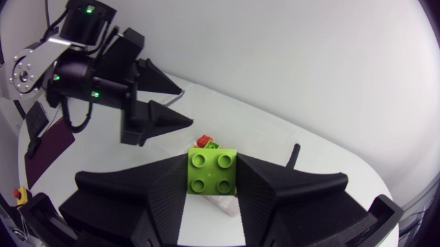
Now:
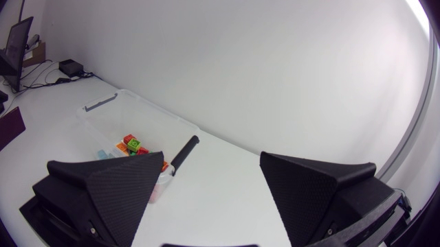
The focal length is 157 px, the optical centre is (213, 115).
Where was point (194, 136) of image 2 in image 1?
[297, 145]
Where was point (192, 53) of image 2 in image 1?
[266, 30]
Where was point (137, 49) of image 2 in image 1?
[194, 31]
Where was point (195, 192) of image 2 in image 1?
hidden
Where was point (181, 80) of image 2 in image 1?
[256, 62]
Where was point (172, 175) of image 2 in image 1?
hidden
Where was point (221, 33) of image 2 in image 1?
[297, 5]
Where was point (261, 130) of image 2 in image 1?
[345, 119]
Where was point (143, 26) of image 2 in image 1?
[196, 5]
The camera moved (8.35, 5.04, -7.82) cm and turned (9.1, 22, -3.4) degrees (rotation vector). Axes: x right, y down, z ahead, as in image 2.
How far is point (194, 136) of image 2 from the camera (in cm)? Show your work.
Match in image 1: (297, 145)
Lens distortion: too large to triangulate
Estimated depth ≈ 33.8 cm
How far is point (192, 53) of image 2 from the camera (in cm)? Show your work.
Match in image 1: (266, 30)
Lens distortion: too large to triangulate
Estimated depth ≈ 57.1 cm
